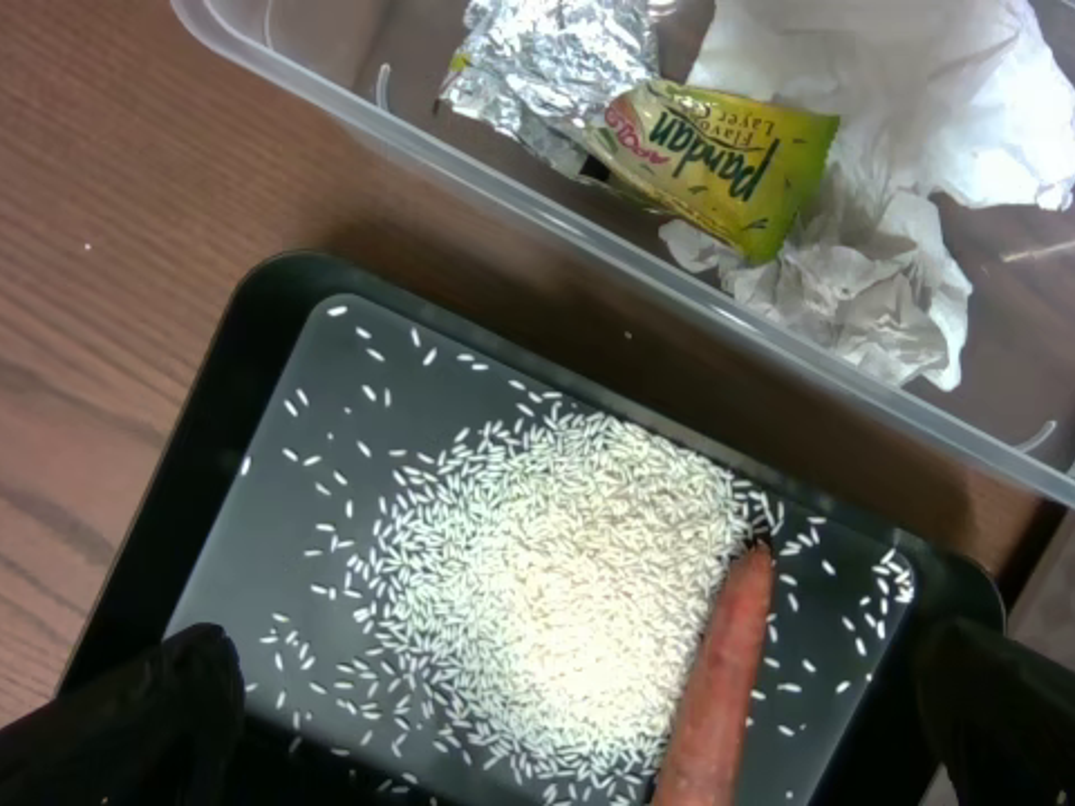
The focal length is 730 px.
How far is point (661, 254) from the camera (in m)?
0.258
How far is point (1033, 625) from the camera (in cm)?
27.3
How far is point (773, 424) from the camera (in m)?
0.269
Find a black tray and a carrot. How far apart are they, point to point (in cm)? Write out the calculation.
Black tray: pixel (283, 350), depth ≈ 25.9 cm
Carrot: pixel (690, 757), depth ≈ 25.0 cm
Offset across the image ≈ 20.2 cm
Depth offset = 25.9 - 25.0 = 0.9 cm
Straight-line distance = sqrt(offset across the image^2 + depth offset^2) = sqrt(20.2^2 + 0.9^2) = 20.2 cm
